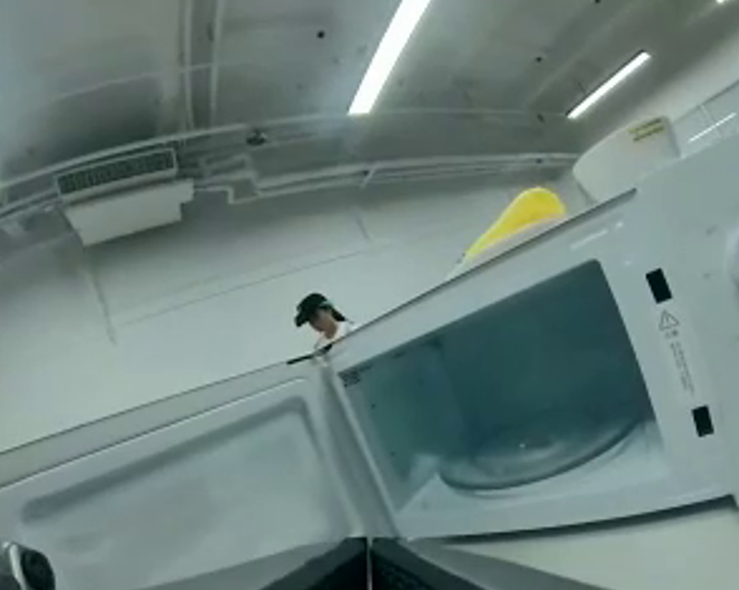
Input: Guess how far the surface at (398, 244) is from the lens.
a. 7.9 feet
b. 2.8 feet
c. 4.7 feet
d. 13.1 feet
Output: d. 13.1 feet
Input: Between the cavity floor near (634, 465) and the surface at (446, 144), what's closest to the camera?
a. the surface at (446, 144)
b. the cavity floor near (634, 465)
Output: b. the cavity floor near (634, 465)
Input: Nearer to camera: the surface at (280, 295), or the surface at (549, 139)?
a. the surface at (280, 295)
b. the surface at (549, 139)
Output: a. the surface at (280, 295)
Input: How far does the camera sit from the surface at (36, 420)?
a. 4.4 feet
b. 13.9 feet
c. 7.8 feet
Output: c. 7.8 feet
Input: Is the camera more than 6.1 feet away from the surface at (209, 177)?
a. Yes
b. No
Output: a. Yes
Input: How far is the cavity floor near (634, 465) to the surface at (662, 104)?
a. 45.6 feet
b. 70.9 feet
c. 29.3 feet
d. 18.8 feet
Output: d. 18.8 feet
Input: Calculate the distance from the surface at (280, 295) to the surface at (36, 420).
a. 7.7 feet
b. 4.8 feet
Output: a. 7.7 feet
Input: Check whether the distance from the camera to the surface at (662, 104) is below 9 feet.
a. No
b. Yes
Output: a. No
